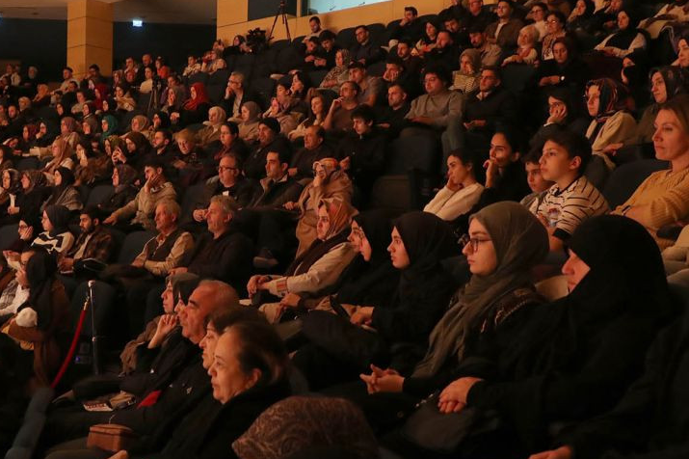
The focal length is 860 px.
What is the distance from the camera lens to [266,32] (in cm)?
1110

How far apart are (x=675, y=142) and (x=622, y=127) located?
58.6 inches

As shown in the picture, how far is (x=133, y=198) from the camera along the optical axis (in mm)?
6683

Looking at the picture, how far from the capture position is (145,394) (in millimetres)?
3040

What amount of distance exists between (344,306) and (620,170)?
1.36 metres

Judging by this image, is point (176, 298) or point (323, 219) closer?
point (176, 298)

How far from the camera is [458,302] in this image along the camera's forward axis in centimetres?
248

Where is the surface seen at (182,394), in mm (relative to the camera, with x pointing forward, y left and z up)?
(2525, 480, -489)

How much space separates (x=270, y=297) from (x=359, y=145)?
6.84 feet

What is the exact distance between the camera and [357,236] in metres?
3.33

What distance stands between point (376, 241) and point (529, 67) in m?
3.37

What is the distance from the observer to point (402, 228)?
2840 mm

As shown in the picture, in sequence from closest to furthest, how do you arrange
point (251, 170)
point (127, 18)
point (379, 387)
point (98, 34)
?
1. point (379, 387)
2. point (251, 170)
3. point (98, 34)
4. point (127, 18)

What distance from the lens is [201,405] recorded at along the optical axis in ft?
7.26

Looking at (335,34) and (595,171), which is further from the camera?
(335,34)

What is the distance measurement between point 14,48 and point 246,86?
31.1 feet

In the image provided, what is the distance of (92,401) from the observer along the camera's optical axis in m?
3.20

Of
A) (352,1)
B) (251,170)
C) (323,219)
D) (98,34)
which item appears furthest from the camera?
(98,34)

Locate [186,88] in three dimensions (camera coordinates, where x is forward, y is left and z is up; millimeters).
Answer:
(9563, 1775, 1582)

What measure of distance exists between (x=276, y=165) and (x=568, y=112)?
1896 millimetres

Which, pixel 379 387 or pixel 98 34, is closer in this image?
pixel 379 387

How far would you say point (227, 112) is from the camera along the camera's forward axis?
29.0 feet

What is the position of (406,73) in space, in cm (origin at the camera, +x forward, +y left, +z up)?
(676, -47, 121)
